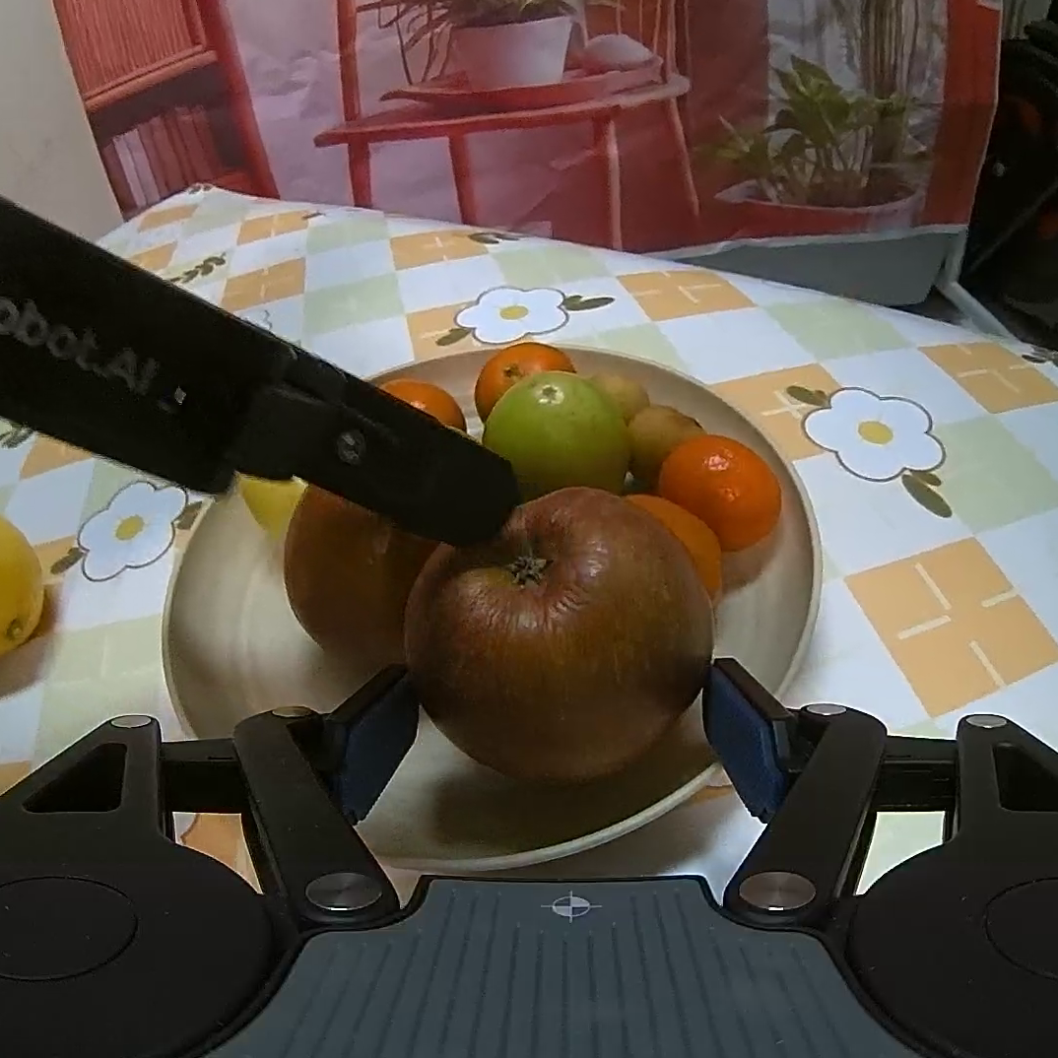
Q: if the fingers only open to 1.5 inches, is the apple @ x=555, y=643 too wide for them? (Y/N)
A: Y
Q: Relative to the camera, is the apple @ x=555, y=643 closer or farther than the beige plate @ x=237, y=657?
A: closer
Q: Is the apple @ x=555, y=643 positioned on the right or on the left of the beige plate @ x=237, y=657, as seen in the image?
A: right
